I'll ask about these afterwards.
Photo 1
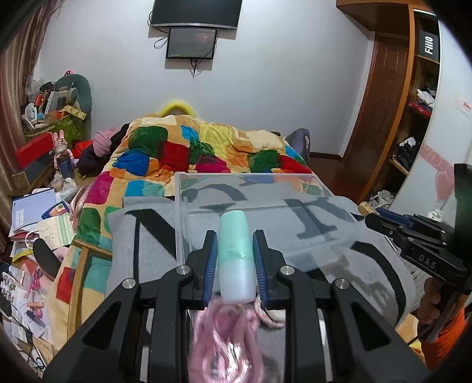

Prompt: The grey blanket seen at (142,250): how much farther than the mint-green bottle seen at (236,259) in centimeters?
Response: 11.1 cm

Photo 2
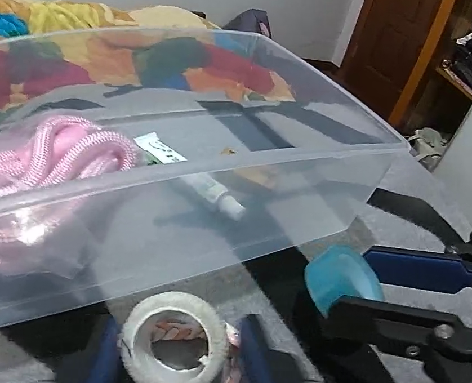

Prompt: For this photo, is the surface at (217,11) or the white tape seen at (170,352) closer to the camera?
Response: the white tape seen at (170,352)

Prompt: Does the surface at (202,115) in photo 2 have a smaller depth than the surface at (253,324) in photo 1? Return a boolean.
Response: false

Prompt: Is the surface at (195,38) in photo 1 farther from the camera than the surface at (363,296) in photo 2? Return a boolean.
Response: true

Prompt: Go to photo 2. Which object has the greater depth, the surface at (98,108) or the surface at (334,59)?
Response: the surface at (334,59)

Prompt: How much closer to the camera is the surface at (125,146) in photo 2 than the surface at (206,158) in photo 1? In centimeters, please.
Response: 57.3 cm

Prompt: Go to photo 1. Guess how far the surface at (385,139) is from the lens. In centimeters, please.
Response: 149.5 cm

